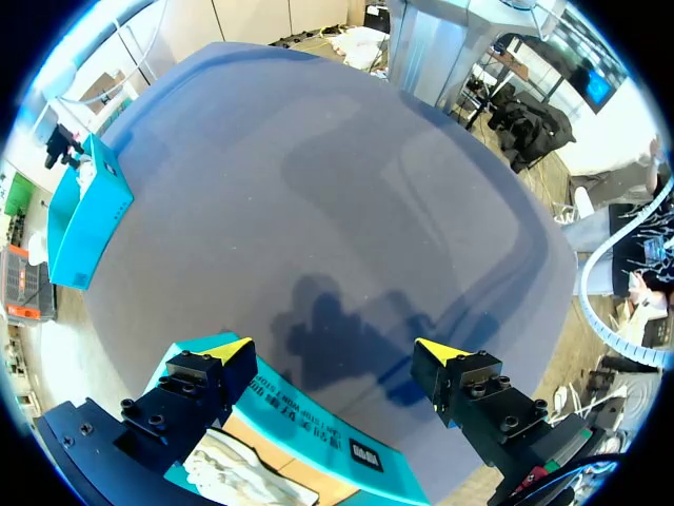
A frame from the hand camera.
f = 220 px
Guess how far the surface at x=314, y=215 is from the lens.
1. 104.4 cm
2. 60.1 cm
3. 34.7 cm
3

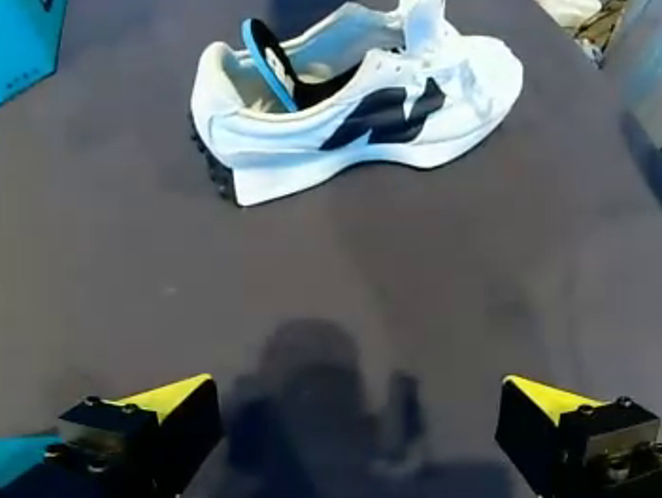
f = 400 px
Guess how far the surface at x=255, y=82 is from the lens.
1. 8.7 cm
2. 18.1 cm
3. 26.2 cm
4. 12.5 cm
3

